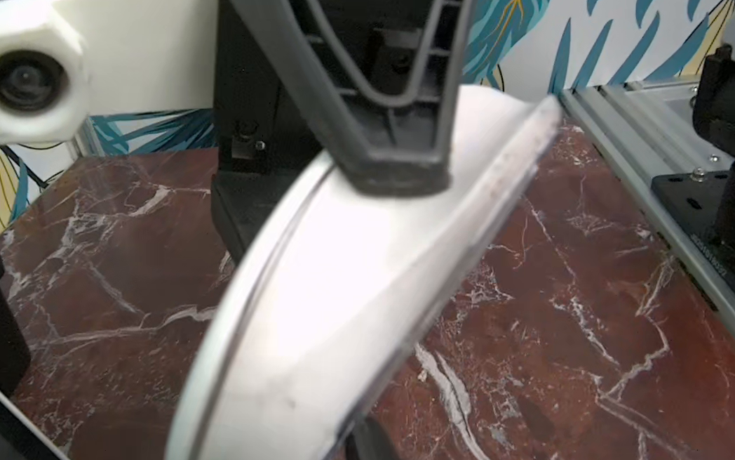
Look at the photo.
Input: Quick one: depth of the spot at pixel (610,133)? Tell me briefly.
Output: That's 58.4 centimeters.
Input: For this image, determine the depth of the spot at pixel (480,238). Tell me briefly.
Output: It's roughly 7.7 centimeters from the lens.
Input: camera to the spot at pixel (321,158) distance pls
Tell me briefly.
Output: It's roughly 7.9 centimeters from the lens.
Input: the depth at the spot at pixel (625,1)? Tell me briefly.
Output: Looks like 61.5 centimeters.
